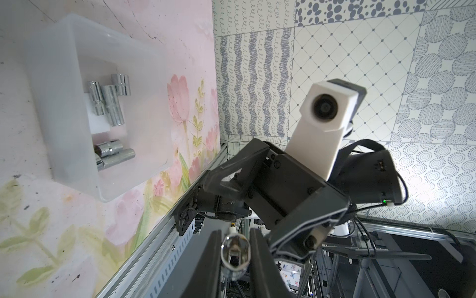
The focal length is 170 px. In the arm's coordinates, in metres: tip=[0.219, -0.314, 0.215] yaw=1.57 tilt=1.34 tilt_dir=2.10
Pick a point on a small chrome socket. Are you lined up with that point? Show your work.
Small chrome socket: pixel (235, 252)
Spot straight below the gripper: (15, 209)
Error right in the picture ≈ -0.019 m (measured parallel to the ground, though from here the point appears right of the landing spot)
Error up in the picture ≈ 0.004 m
Picture right, in the arm's axes = (cos(yaw), sin(yaw)) = (cos(1.57), sin(1.57)) = (0.001, 1.000)
Picture up, in the arm's axes = (-sin(yaw), cos(yaw)) = (-1.000, 0.001)
Move = error right · picture right + error up · picture up = -0.019 · (0.001, 1.000) + 0.004 · (-1.000, 0.001) = (-0.004, -0.019) m
New position = tip + move = (0.219, -0.314) + (-0.004, -0.019) = (0.215, -0.333) m
Distance to move = √((-0.004)² + (-0.019)²) = 0.019 m
Lined up (within 0.02 m)? 0.019 < 0.02, so yes
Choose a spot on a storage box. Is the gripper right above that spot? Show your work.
Storage box: pixel (38, 64)
Spot straight below the gripper: (15, 209)
Error right in the picture ≈ 0.000 m
Error up in the picture ≈ 0.119 m
Picture right, in the arm's axes = (cos(yaw), sin(yaw)) = (cos(1.57), sin(1.57)) = (0.001, 1.000)
Picture up, in the arm's axes = (-sin(yaw), cos(yaw)) = (-1.000, 0.001)
Move = error right · picture right + error up · picture up = 0.000 · (0.001, 1.000) + 0.119 · (-1.000, 0.001) = (-0.119, 0.000) m
New position = tip + move = (0.219, -0.314) + (-0.119, 0.000) = (0.100, -0.314) m
Distance to move = √((-0.119)² + 0.000²) = 0.119 m
Lined up (within 0.02 m)? 0.119 ≥ 0.02, so no
